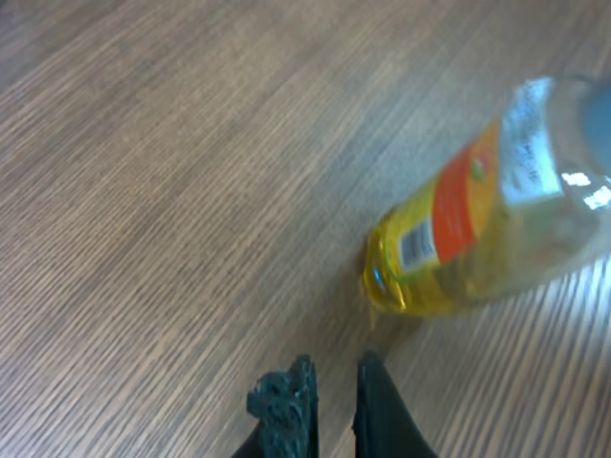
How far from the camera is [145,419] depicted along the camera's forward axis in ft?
0.604

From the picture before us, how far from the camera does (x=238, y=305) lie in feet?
0.672

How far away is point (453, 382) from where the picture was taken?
210 mm

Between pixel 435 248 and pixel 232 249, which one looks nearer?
pixel 435 248

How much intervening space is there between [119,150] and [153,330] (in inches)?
3.69

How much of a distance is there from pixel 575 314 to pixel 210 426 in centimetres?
21.3

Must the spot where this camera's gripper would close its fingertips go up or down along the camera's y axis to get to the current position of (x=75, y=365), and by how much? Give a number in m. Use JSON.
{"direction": "down", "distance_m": 0.025}

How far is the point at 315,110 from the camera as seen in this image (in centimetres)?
24.7

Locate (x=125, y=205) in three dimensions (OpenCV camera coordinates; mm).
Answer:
(-88, -12, 212)

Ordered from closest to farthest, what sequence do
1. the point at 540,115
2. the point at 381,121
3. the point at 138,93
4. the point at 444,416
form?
the point at 540,115, the point at 444,416, the point at 138,93, the point at 381,121

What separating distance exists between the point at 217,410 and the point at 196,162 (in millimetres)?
124

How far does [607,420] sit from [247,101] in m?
0.274

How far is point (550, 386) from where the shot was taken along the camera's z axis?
8.57 inches

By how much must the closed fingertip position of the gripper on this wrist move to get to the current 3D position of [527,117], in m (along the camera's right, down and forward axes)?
(0.051, -0.063, 0.008)

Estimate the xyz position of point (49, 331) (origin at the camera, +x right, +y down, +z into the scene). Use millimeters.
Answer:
(-112, 45, 190)

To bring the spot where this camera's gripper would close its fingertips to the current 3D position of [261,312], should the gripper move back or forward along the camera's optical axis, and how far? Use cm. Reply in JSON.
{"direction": "forward", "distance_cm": 11.1}

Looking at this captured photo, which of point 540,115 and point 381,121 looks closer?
point 540,115

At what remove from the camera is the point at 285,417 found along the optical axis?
0.219ft

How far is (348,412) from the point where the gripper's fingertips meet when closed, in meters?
0.117

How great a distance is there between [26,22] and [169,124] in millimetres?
95

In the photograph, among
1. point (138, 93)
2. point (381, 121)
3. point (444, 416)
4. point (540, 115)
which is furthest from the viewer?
point (381, 121)

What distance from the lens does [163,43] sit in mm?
244

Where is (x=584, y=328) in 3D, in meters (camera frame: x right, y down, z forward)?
(0.167, 0.060, 0.232)

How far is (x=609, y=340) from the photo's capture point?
232mm

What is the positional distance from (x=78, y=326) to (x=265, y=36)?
0.191 m

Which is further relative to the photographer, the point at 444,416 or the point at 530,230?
the point at 444,416

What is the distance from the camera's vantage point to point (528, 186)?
0.333ft
